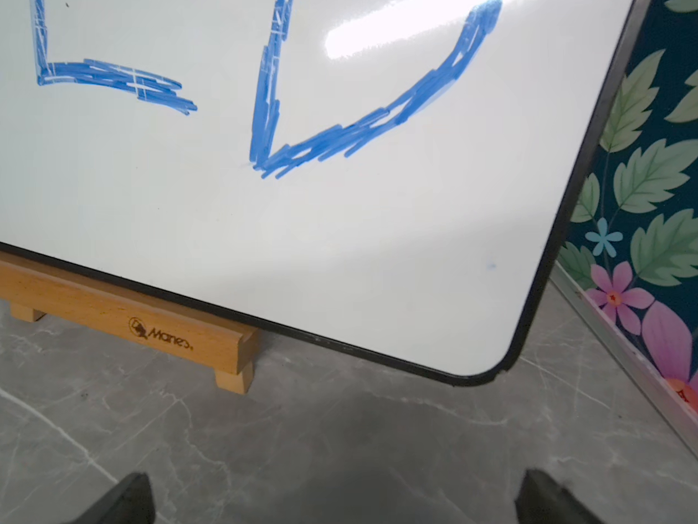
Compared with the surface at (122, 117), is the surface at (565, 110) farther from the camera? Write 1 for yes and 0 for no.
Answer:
0
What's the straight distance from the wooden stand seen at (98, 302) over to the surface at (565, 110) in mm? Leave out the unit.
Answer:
228
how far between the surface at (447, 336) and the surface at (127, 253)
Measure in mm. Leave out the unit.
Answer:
177
